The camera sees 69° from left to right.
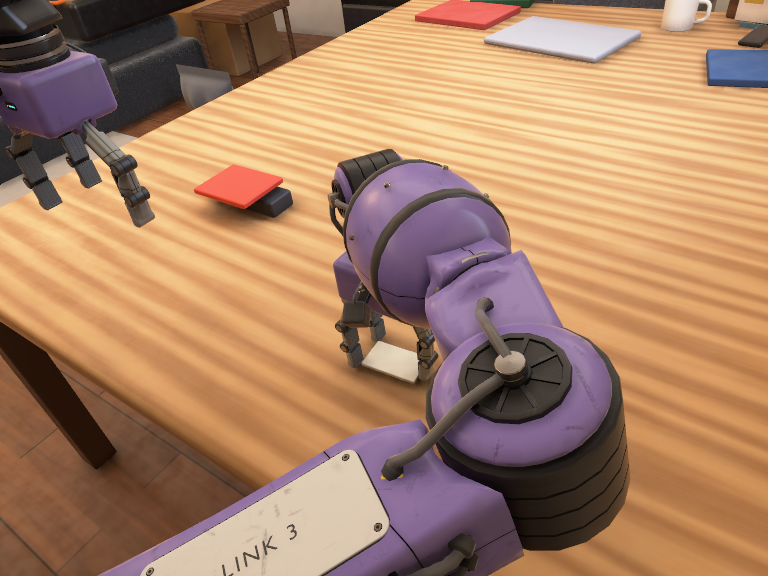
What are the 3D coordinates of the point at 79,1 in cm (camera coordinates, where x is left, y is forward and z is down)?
(168.6, 308.1, -158.7)

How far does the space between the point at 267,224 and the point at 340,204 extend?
542 millimetres

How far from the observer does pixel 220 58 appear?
13.104ft

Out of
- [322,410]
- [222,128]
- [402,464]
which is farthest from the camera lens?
[222,128]

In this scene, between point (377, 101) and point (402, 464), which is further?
point (377, 101)

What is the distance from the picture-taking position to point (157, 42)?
357.1 cm

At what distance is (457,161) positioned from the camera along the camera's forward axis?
3.816ft

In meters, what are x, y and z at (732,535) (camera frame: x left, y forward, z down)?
(-0.335, 0.535, 0.238)

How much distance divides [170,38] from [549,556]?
395.9cm

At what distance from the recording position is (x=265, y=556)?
0.261 m

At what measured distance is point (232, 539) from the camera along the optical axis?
274mm

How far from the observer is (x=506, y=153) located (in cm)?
116.8

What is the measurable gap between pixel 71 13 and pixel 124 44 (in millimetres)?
344

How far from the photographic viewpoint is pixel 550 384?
0.263 metres

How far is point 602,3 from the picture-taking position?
84.57 inches

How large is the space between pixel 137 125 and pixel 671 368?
11.713 ft

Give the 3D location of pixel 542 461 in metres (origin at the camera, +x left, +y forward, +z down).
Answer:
(-0.070, 0.245, 0.076)

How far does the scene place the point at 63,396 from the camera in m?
1.397

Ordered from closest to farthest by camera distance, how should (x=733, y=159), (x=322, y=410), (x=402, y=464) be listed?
1. (x=402, y=464)
2. (x=322, y=410)
3. (x=733, y=159)

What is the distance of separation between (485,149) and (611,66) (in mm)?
563

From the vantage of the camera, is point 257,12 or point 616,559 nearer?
point 616,559

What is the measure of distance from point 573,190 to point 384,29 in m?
1.228

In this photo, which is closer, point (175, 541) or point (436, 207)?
point (175, 541)
